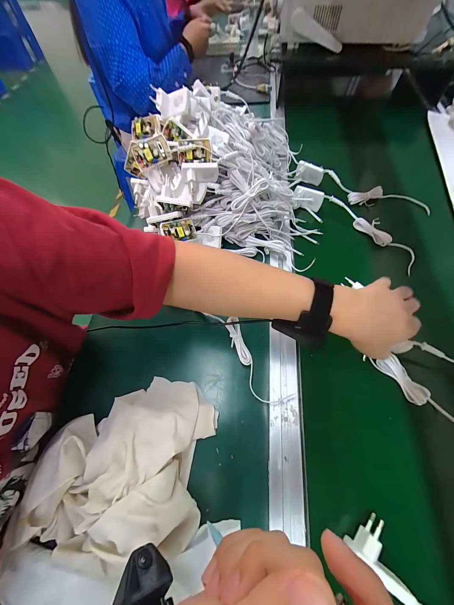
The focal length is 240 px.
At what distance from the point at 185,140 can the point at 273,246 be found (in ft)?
0.76

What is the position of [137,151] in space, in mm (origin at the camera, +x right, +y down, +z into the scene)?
(-151, -254, 402)

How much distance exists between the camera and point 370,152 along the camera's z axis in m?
0.75

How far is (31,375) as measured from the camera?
247 millimetres

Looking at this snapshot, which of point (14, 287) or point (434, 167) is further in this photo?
point (434, 167)

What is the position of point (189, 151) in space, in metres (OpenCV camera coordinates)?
(-0.061, -0.250, 0.394)

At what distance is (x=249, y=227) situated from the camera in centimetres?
44.1

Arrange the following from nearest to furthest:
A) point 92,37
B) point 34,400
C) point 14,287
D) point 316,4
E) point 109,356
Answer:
point 14,287, point 34,400, point 109,356, point 316,4, point 92,37

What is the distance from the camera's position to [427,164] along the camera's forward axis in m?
0.68

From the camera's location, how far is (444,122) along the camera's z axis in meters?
0.66

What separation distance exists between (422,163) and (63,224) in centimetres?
90.3

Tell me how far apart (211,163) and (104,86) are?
796 millimetres

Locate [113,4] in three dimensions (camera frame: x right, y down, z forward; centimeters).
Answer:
(-31.0, -81.6, 65.5)

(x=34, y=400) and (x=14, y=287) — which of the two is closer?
(x=14, y=287)

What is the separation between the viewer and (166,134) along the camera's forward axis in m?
0.43

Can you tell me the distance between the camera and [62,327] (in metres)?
0.27

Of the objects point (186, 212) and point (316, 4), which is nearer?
point (186, 212)

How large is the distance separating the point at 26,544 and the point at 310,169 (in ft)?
2.42

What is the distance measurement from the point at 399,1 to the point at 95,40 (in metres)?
0.83

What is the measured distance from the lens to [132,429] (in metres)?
0.27

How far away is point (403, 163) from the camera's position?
70.8cm

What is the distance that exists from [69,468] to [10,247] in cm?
23.7

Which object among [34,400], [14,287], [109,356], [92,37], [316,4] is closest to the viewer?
[14,287]
